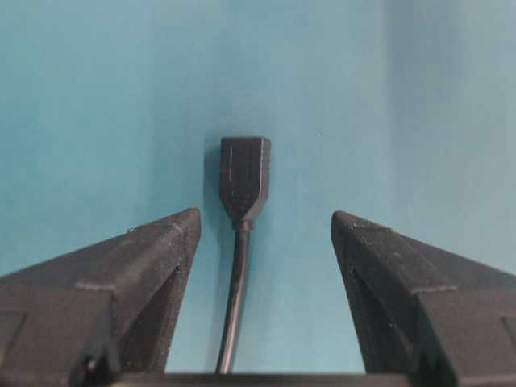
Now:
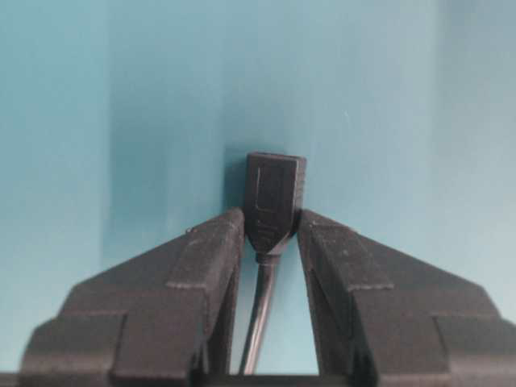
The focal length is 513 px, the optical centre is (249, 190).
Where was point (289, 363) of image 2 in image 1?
[301, 348]
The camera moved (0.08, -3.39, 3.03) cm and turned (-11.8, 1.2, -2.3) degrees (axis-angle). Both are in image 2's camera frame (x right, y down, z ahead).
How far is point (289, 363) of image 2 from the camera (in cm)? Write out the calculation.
Same point in image 1: (301, 348)
Lens distortion: small
Corrected for the turn = (301, 348) rotated by (11.8, -1.2, 2.3) degrees = (284, 239)
Disparity in y = 239 - 363 = -124 px
Pixels from centre = 239 - 190 = 49 px
Depth = (focal length * move down - pixels from centre * move ahead) / disparity = (513 * (-3.39) - 49 * 3.03) / (-124) = (-1739.07 - 148.47) / (-124) = -1887.54 / (-124) = 15.2 cm
